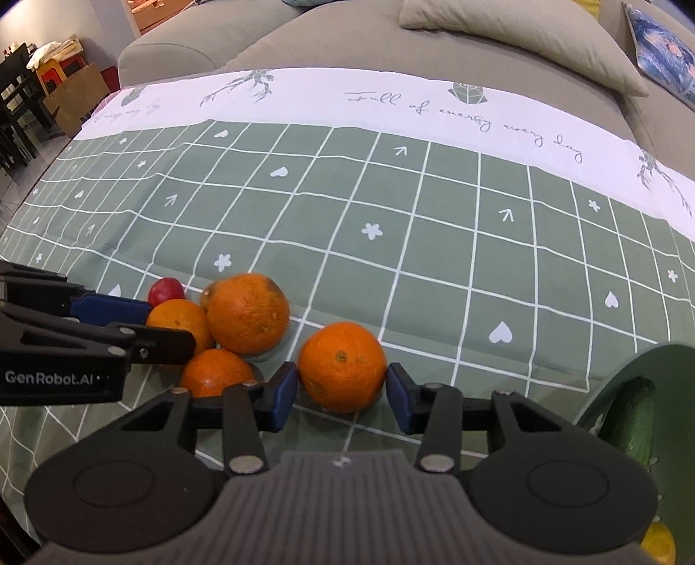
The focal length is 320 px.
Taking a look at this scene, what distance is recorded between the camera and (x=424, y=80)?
0.328 metres

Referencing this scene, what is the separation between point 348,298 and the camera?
0.200 metres

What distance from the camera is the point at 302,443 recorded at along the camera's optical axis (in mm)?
163

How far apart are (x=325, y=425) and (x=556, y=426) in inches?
5.04

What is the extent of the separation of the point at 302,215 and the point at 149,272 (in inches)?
5.13

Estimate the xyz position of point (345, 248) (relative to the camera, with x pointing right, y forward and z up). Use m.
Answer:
(0.001, 0.216, 0.030)

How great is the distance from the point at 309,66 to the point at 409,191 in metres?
0.293

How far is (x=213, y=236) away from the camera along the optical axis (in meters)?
0.233

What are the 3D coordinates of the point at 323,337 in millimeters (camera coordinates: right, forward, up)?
(-10, 156, -21)

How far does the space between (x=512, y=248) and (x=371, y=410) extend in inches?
5.77

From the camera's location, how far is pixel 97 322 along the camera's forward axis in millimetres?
143

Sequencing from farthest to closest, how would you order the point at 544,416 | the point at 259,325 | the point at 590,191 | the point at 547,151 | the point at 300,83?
the point at 300,83 > the point at 547,151 > the point at 590,191 > the point at 259,325 > the point at 544,416

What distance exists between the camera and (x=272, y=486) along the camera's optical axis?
0.155ft

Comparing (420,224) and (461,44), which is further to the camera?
(461,44)

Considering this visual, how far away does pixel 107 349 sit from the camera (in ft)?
0.296

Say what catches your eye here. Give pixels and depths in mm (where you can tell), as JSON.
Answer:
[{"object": "green bowl", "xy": [652, 370]}, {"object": "dark green vegetable", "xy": [637, 422]}, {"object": "grey sofa", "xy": [391, 44], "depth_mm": 383}]

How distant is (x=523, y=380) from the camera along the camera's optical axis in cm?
16.6
